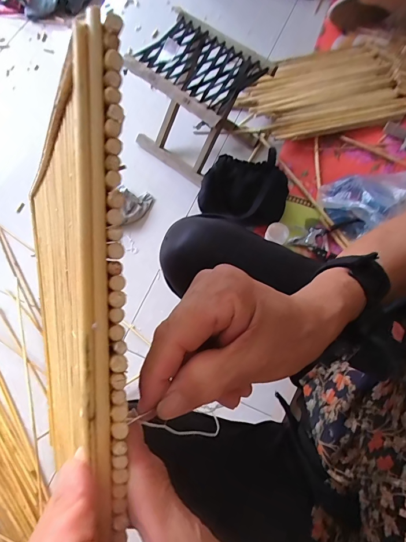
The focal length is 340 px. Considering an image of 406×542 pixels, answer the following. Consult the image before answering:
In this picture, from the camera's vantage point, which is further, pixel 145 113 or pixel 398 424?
pixel 145 113

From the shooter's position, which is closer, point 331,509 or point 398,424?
point 398,424

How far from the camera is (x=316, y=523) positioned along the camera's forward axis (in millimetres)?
347

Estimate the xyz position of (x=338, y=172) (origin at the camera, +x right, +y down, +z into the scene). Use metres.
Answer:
(0.415, -0.303, 1.048)

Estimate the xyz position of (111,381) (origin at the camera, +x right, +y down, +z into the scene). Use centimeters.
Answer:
(-4.1, 5.0, 15.5)

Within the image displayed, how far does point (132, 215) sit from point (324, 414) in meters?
0.673

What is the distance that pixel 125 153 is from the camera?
97.7 cm

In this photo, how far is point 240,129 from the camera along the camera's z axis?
1.008m

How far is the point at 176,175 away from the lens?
954 millimetres

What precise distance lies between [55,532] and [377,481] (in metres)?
0.241

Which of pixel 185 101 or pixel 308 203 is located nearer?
pixel 185 101

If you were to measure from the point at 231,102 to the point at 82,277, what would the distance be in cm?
77.1

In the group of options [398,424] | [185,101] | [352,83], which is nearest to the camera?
[398,424]

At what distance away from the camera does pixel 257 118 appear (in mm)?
977

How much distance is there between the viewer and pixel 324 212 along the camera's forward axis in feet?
2.955

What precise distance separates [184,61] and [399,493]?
834mm

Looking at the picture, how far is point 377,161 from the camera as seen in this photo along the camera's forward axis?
3.416 feet

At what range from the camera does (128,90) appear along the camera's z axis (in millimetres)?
917

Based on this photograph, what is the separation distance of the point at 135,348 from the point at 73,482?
25.98 inches

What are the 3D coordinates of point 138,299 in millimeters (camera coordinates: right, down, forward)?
(-173, 77, 913)

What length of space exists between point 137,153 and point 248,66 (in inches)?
14.61

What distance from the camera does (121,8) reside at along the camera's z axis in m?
1.154

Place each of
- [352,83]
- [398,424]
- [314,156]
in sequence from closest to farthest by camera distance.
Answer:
[398,424] < [314,156] < [352,83]
